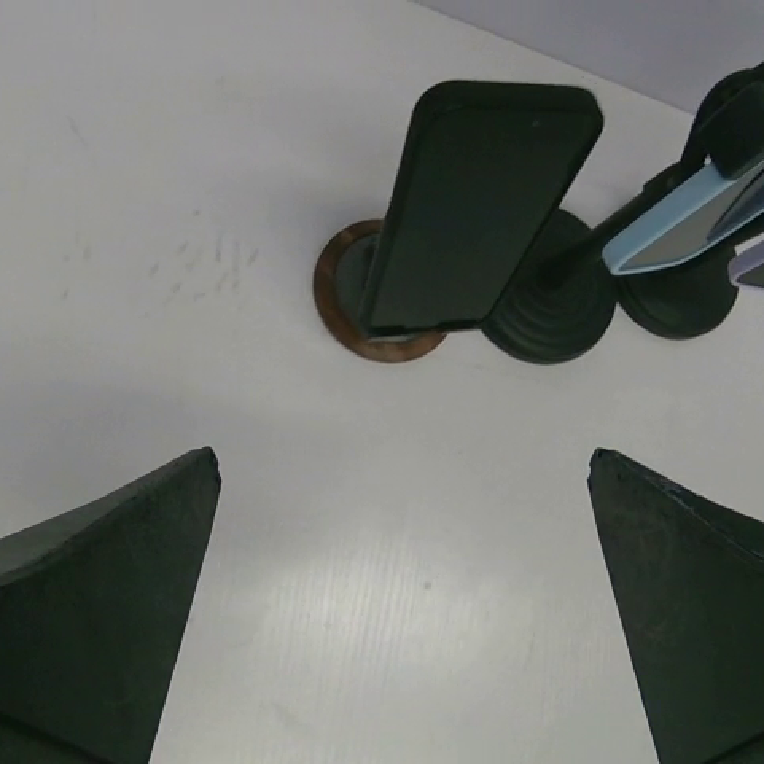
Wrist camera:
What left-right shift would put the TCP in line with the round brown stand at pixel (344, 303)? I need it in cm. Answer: 3.8 centimeters left, roughly.
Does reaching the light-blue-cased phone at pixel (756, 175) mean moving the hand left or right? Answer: It's right for the light-blue-cased phone at pixel (756, 175).
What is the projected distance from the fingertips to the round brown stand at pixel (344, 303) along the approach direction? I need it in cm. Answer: About 19.8 centimeters.
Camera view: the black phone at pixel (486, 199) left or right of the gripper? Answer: Right, no doubt.
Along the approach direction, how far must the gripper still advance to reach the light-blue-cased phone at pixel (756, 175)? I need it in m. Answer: 0.134 meters.
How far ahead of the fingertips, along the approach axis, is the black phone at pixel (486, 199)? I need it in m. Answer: The black phone at pixel (486, 199) is 0.146 meters ahead.
